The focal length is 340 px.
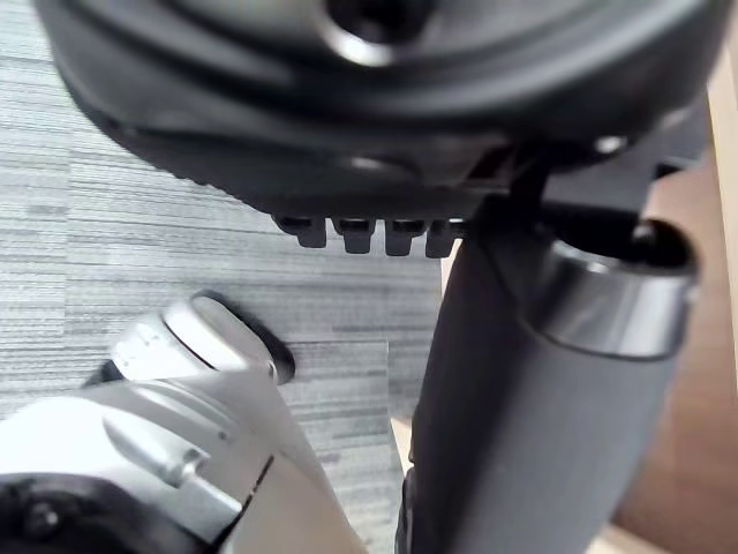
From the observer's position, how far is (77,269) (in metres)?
0.49

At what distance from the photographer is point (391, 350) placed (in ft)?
2.08

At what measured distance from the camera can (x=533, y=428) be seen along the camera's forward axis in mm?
46

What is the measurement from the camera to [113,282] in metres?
0.50

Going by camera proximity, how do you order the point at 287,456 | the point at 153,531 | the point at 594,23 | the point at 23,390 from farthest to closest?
the point at 23,390, the point at 287,456, the point at 153,531, the point at 594,23

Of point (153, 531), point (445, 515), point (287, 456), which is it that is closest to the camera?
point (445, 515)

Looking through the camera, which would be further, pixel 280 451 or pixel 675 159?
pixel 280 451

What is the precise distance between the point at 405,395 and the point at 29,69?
2.539 feet

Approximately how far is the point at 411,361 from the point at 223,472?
54.2 centimetres

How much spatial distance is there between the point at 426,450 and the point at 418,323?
0.59m

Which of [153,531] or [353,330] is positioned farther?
[353,330]

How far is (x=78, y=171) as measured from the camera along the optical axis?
1.628 ft

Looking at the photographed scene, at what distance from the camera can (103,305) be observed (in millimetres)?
496

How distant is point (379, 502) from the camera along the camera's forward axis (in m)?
0.61

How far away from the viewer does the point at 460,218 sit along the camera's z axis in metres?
0.07

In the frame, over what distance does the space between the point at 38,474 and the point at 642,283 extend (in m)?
0.13

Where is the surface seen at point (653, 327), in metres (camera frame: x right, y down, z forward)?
(0.032, 0.004, 0.041)

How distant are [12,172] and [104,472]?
24.30 inches

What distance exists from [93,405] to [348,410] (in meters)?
0.51

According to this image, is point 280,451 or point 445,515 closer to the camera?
point 445,515

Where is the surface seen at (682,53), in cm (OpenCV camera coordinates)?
(3.2, -2.6, 3.7)

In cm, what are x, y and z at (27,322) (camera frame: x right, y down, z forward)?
(-48.9, 3.8, 46.4)

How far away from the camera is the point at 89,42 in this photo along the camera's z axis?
0.04 m
